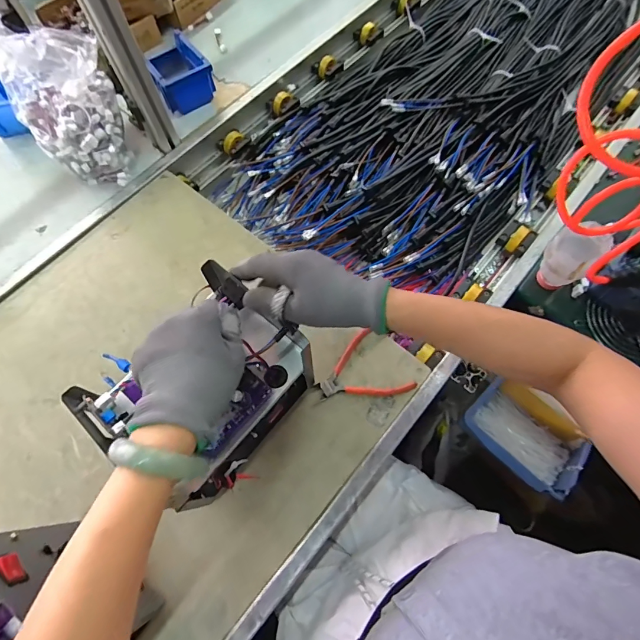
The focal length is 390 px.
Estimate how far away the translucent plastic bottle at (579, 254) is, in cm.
55.0
